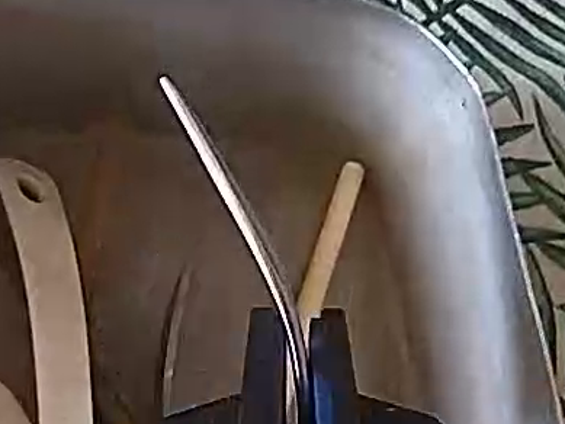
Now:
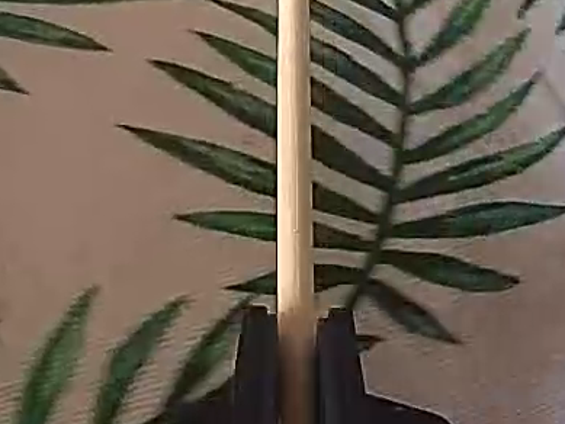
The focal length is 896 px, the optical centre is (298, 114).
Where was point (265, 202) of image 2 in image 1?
out of view
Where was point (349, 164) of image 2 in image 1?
out of view
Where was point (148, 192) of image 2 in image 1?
out of view
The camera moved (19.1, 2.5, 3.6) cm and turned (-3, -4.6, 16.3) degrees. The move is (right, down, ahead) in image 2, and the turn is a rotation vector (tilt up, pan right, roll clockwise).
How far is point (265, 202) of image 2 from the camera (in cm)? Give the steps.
Same point in image 1: out of view, so can't triangulate
Depth ≈ 15.8 cm
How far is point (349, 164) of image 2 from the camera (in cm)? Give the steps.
Same point in image 1: out of view, so can't triangulate
Depth ≈ 16.2 cm
